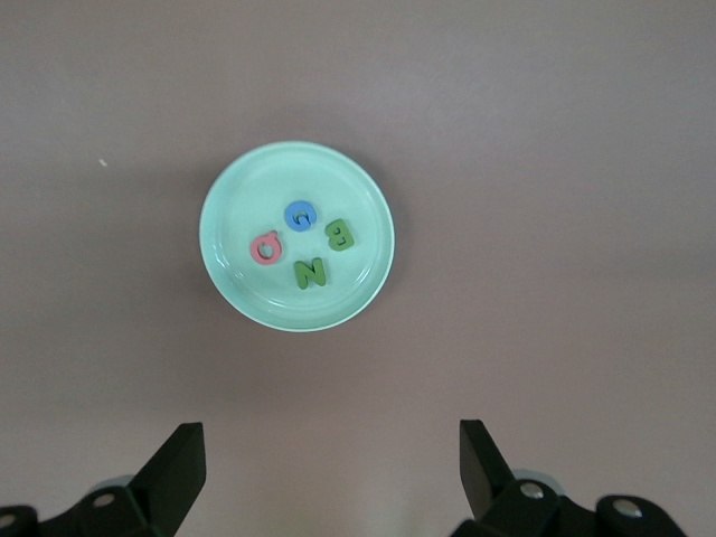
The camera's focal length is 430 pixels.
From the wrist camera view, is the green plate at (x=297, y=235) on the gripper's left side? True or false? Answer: True
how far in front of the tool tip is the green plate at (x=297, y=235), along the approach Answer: 305 millimeters
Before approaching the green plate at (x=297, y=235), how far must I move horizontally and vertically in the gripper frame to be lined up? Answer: Left: 54 millimeters / up: 62 millimeters
